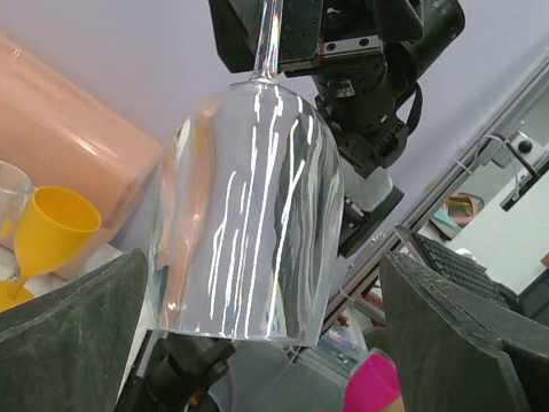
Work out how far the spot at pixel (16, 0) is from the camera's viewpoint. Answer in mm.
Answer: roughly 732mm
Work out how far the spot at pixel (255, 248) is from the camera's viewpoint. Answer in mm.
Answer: roughly 131mm
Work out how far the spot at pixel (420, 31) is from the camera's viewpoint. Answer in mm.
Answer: roughly 239mm
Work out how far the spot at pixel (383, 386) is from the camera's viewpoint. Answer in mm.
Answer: roughly 740mm
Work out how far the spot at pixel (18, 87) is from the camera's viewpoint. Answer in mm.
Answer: roughly 621mm
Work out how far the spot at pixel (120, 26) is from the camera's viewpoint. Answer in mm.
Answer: roughly 749mm
